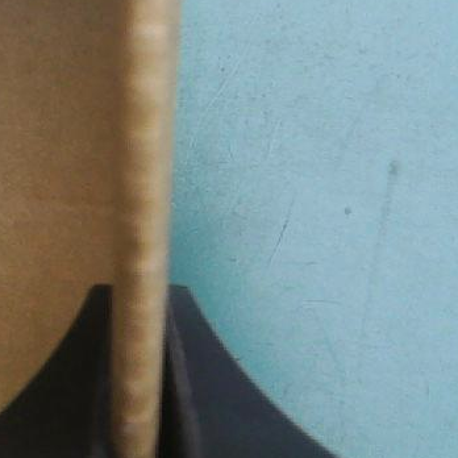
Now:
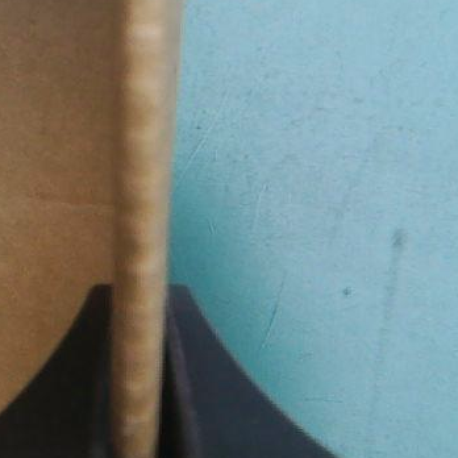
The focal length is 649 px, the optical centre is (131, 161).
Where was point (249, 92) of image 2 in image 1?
[268, 41]
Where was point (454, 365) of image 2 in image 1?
[437, 274]
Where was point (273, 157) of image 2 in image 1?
[287, 96]
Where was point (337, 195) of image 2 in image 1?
[342, 130]
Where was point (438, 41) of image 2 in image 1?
[434, 3]
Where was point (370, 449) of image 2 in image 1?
[363, 343]
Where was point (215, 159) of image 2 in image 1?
[236, 97]
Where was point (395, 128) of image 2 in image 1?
[394, 75]
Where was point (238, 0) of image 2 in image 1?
out of view
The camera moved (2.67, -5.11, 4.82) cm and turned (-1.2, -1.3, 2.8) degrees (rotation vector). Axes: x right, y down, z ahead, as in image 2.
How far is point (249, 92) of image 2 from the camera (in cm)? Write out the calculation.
In image 1: (268, 41)
Lens distortion: small
Corrected for the turn = (268, 41) rotated by (1.2, 1.3, -2.8) degrees = (278, 19)
Parallax in y = 19 − 92 = -73 px
Pixels from centre = 19 − 161 = -142 px
Depth = (focal length × move down − pixels from centre × move ahead) ÷ parallax = (649 × (-5.11) − (-142) × 4.82) ÷ (-73) = (-3316.39 − (-684.44)) ÷ (-73) = -2631.95 ÷ (-73) = 36.1 cm
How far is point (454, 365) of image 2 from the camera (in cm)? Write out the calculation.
In image 1: (437, 274)
Lens distortion: small
Corrected for the turn = (437, 274) rotated by (1.2, 1.3, -2.8) degrees = (459, 246)
Parallax in y = 246 − 365 = -119 px
Pixels from centre = 246 − 161 = 85 px
Depth = (focal length × move down − pixels from centre × move ahead) ÷ parallax = (649 × (-5.11) − 85 × 4.82) ÷ (-119) = (-3316.39 − 409.7) ÷ (-119) = -3726.09 ÷ (-119) = 31.3 cm
